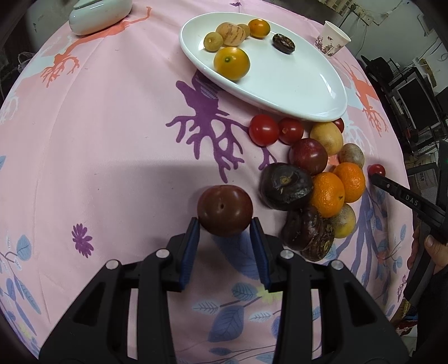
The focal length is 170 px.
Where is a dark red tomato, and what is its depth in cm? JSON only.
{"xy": [263, 128], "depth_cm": 15.0}
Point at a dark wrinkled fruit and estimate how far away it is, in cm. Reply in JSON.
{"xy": [285, 185], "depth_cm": 13.4}
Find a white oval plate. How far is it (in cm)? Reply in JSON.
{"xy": [299, 84], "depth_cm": 20.7}
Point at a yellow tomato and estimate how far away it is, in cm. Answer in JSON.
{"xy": [231, 62], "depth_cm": 13.9}
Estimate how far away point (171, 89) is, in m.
0.158
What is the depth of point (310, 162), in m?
0.145
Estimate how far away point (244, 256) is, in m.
0.137
